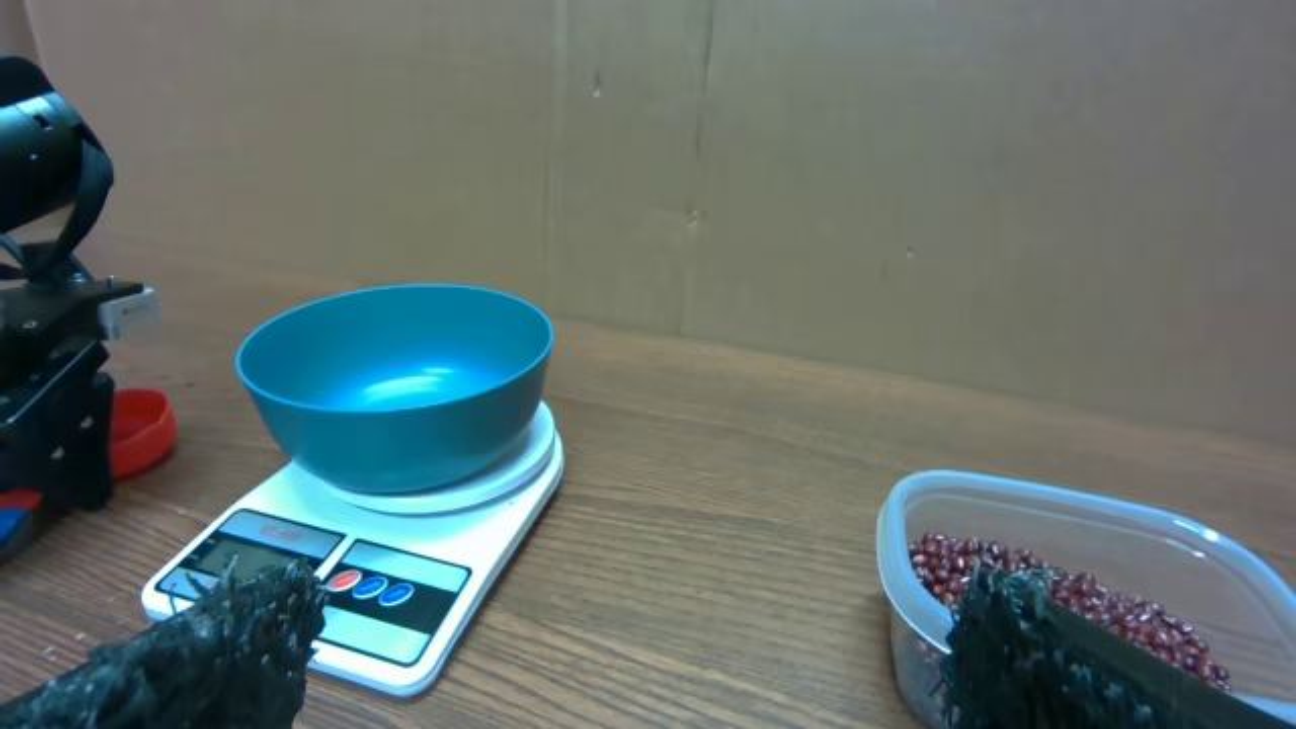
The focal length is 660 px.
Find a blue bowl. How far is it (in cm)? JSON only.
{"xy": [393, 373], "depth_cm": 44.5}
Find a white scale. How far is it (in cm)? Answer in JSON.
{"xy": [408, 553], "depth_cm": 33.0}
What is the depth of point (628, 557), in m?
0.367
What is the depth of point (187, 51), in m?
0.708
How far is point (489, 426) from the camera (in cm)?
33.5
